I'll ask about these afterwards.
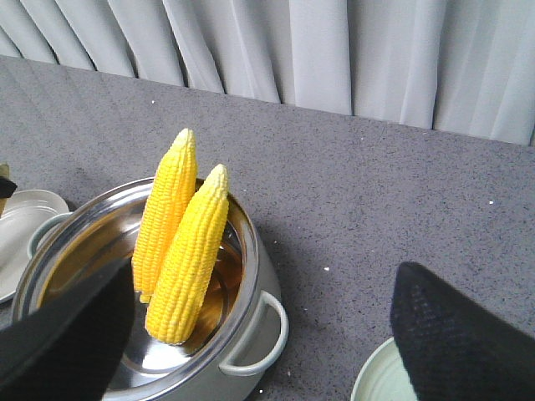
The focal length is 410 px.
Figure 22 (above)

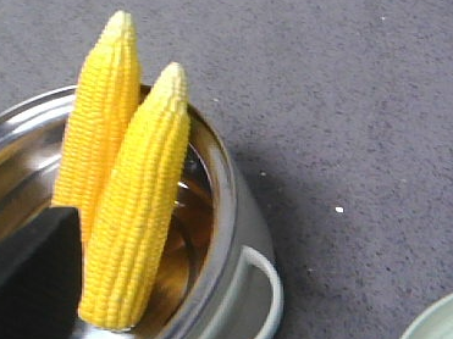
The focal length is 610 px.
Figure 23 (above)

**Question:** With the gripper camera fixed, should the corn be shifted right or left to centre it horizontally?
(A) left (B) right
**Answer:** (B) right

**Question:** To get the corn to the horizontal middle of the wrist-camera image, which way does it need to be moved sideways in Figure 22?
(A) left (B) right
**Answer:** (B) right

